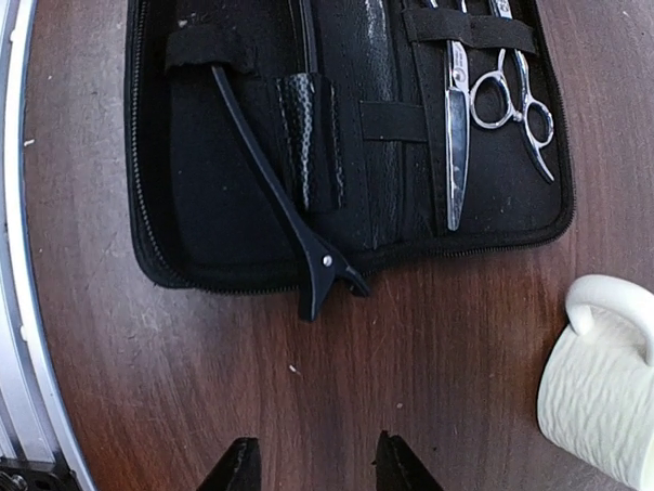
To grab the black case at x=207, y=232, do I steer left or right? Left
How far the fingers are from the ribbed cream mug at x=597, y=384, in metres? 0.149 metres
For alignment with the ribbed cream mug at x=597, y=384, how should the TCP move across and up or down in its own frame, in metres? Right 0.141 metres, down 0.027 metres
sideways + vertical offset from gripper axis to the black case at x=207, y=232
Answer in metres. Left 0.039 metres, up 0.045 metres
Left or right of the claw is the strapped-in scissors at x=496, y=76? Right
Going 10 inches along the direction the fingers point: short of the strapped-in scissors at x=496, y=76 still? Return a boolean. False
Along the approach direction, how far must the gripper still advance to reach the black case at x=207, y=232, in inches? 2.2 inches
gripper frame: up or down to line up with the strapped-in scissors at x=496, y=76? Up
